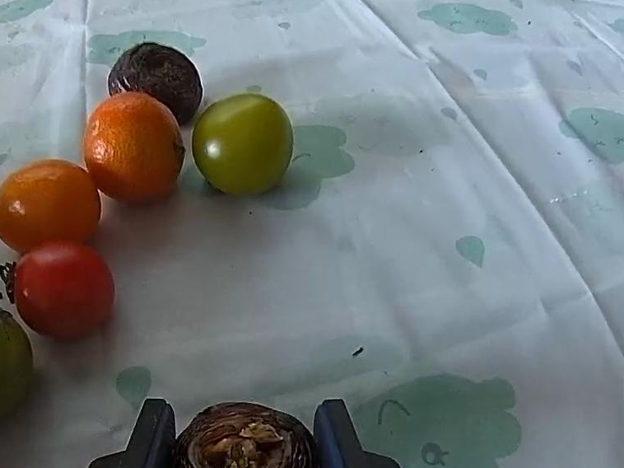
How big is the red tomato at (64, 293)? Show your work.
Physical size ≈ 2.9 cm
Opposite edges: (64, 241), (64, 339)
Size in the image = 339 - 241 = 98 px
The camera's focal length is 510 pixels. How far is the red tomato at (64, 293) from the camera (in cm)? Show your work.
Distance = focal length × physical size / size in the image = 510 × 2.9 / 98 = 15.1 cm
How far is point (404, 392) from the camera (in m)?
0.14
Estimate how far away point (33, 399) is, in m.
0.14
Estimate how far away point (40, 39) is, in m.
0.27
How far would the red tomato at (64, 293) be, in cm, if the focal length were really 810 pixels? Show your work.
Distance = focal length × physical size / size in the image = 810 × 2.9 / 98 = 24.0 cm
